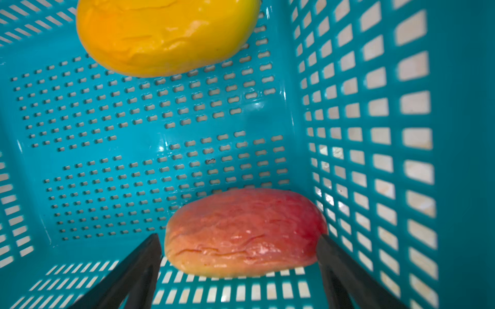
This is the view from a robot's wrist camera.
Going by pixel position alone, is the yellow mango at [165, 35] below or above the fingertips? above
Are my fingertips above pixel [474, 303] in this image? yes
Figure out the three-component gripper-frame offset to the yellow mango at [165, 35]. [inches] left: 1.7, up: 3.8 and forward: 1.9
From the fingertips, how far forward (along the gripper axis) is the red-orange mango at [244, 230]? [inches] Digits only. 0.5
